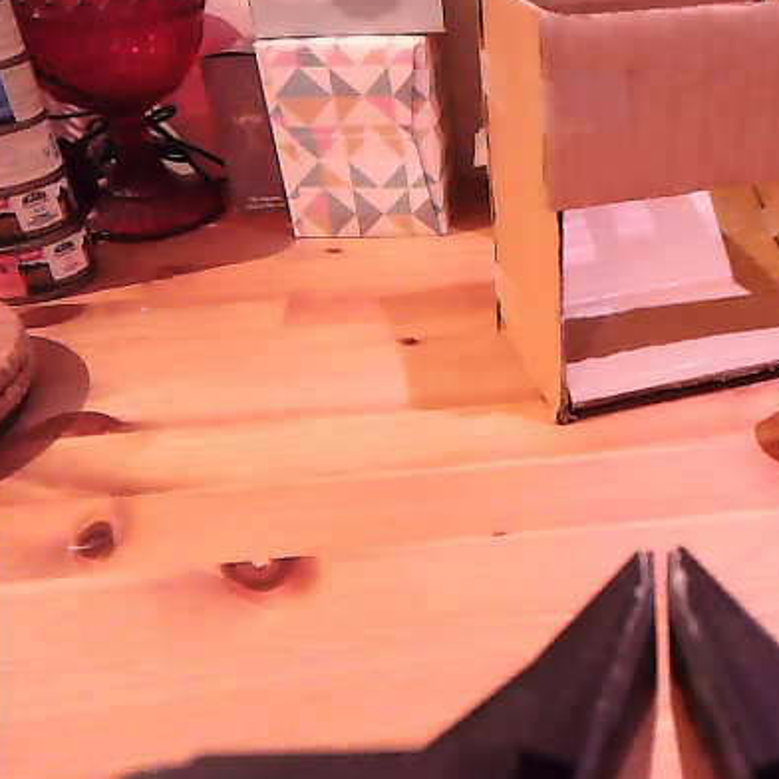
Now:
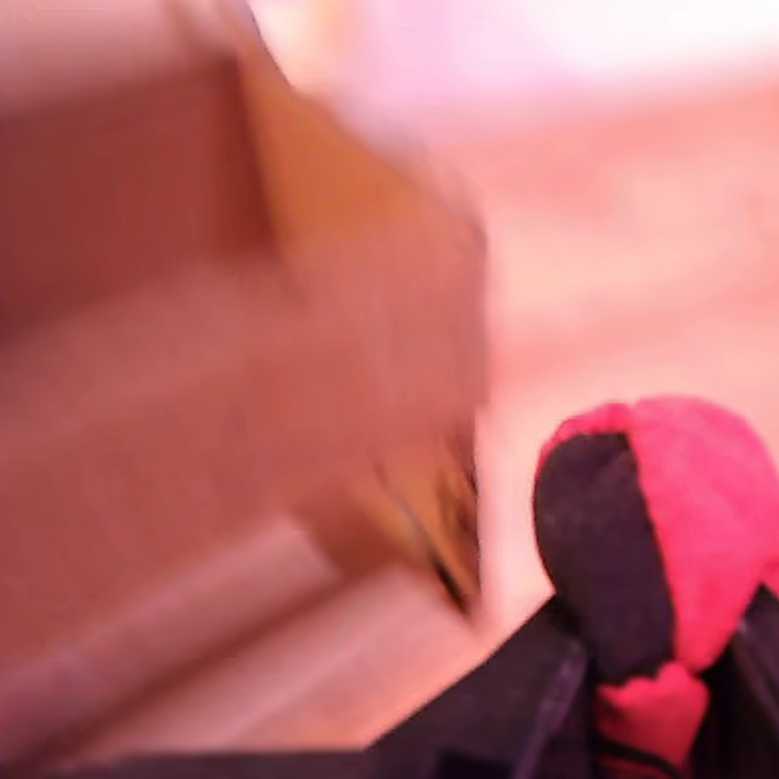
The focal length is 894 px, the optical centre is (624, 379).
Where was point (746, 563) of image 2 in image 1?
moved
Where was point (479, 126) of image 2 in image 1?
out of view
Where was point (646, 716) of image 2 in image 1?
moved
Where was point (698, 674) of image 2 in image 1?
on the gripper
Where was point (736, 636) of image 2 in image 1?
on the gripper
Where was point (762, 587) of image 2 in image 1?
on the gripper
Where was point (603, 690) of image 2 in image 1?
on the gripper
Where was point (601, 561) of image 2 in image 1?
on the gripper
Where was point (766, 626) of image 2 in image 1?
on the gripper
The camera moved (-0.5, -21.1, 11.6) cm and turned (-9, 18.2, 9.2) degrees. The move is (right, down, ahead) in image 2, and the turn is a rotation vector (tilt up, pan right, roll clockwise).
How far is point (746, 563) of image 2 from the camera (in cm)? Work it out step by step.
In image 1: it moved, so can't triangulate
Depth by eye ≈ 9.9 cm
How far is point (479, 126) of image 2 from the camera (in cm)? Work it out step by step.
In image 1: out of view, so can't triangulate
Depth by eye ≈ 56.1 cm
